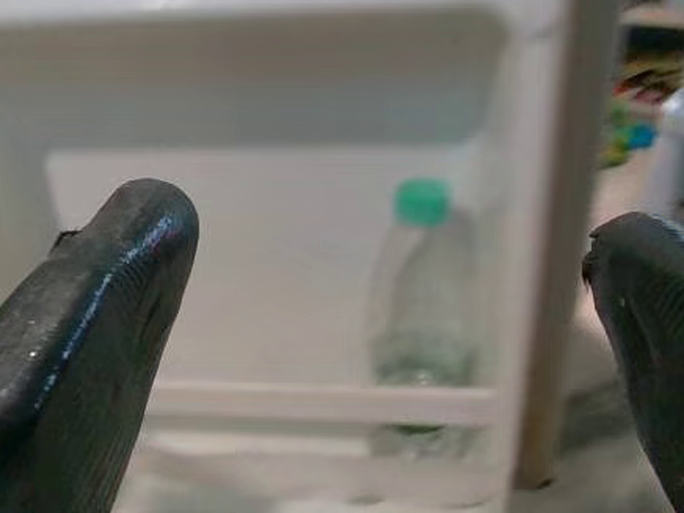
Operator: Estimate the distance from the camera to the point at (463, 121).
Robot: 12.7 in.
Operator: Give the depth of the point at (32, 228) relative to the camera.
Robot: 15.3 in.
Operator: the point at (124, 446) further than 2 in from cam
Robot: Yes.
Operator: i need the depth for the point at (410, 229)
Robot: 14.1 in.
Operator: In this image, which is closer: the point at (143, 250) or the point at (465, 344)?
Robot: The point at (143, 250).
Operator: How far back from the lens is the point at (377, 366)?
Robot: 16.3 in.
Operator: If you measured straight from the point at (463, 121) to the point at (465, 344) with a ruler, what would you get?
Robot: 5.6 in.
